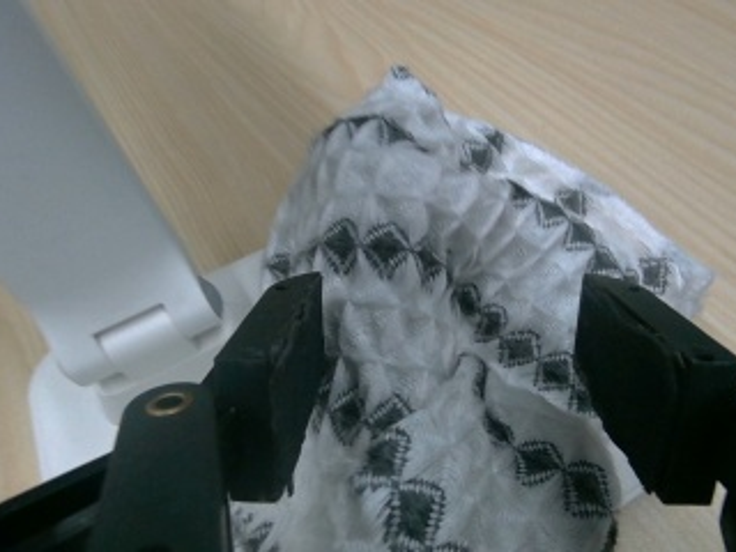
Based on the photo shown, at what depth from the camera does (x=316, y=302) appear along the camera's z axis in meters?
0.093

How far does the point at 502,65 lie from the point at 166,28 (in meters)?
0.188

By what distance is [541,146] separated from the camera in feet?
0.684

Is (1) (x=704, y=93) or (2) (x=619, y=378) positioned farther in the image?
(1) (x=704, y=93)

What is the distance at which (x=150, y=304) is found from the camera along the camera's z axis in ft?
0.430

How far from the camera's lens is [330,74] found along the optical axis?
0.250 meters

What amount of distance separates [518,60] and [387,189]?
18.0 centimetres

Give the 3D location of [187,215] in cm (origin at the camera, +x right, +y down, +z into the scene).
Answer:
(-7.3, -2.5, 21.1)

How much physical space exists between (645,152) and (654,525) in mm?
144

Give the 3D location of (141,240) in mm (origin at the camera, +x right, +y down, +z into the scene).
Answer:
(-54, -9, 124)

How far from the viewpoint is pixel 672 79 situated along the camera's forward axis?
22.2 cm

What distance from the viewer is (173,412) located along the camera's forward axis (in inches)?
2.54

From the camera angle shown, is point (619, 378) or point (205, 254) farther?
point (205, 254)

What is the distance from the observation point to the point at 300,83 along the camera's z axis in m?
0.248

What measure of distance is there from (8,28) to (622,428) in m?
0.127

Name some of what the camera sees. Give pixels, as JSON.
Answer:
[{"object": "patterned cloth", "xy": [461, 346]}]

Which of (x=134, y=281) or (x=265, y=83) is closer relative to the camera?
(x=134, y=281)

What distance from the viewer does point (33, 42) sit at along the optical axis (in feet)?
0.321
